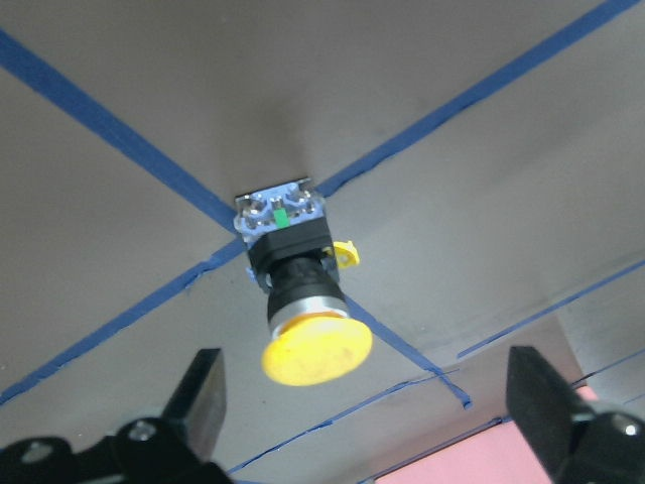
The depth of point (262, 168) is 19 centimetres.
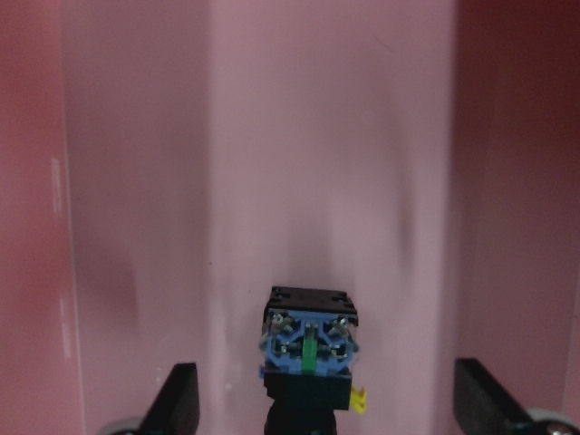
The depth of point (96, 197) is 17 centimetres.
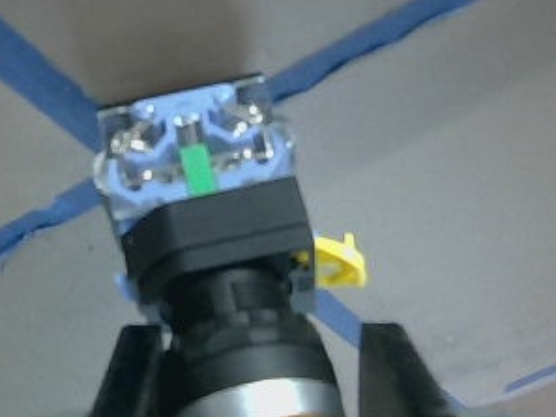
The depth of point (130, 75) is 18 centimetres.
